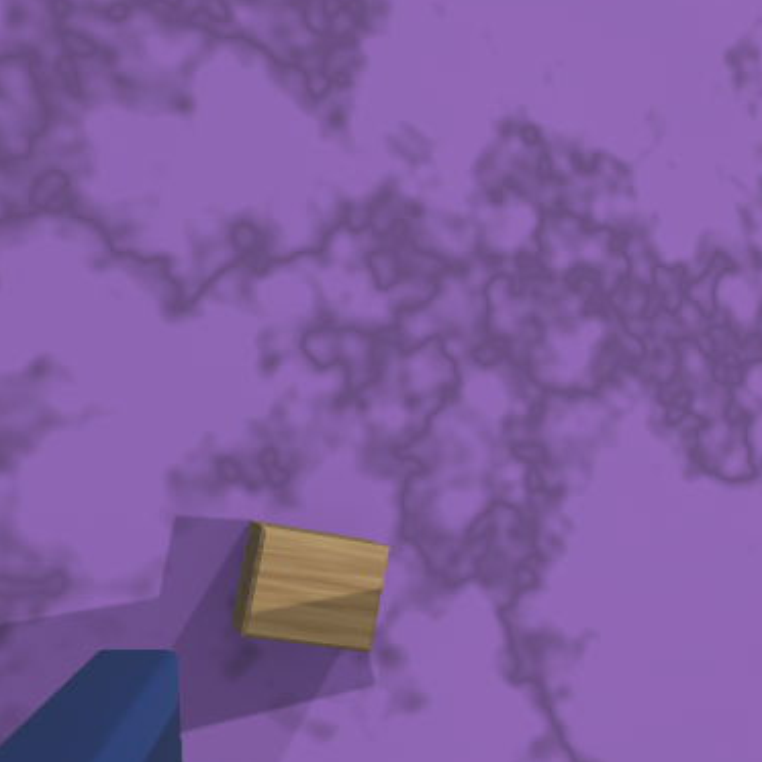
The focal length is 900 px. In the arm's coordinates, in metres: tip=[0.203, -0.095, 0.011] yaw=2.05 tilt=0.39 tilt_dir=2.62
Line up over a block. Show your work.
Block: at (309, 587)
Where the gripper would land: (416, 642)
Offset right in the picture ≈ -0.021 m
Offset up in the picture ≈ 0.012 m
Picture right, in the arm's axes = (cos(yaw), sin(yaw)) = (cos(2.05), sin(2.05)) = (-0.461, 0.887)
Picture up, in the arm's axes = (-sin(yaw), cos(yaw)) = (-0.887, -0.461)
Move = offset right × picture right + offset up × picture up = -0.021 × (-0.461, 0.887) + 0.012 × (-0.887, -0.461) = (-0.001, -0.024) m
New position = tip + move = (0.203, -0.095) + (-0.001, -0.024) = (0.202, -0.119) m
Length of the move = √((-0.001)² + (-0.024)²) = 0.024 m
Lined up before the move (within 0.02 m)? 0.024 ≥ 0.02, so no
